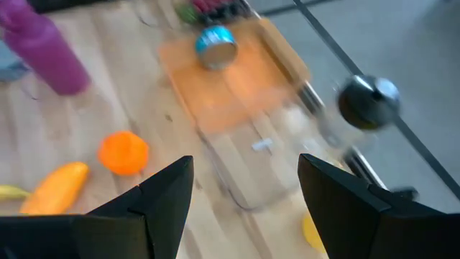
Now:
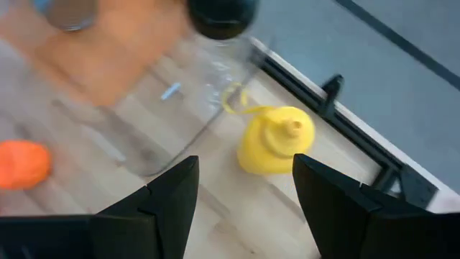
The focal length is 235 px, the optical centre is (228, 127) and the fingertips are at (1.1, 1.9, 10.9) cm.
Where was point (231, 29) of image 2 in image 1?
[367, 125]
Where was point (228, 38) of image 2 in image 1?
[360, 128]
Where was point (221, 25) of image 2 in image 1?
[365, 120]
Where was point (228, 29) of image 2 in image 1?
[366, 124]
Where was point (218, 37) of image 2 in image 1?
[355, 124]
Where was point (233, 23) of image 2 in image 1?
[372, 122]
